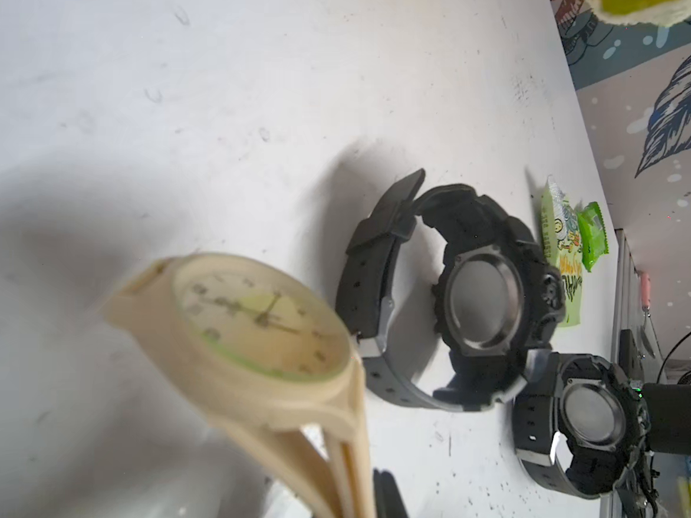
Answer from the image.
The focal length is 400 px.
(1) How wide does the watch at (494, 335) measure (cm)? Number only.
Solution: 7.2
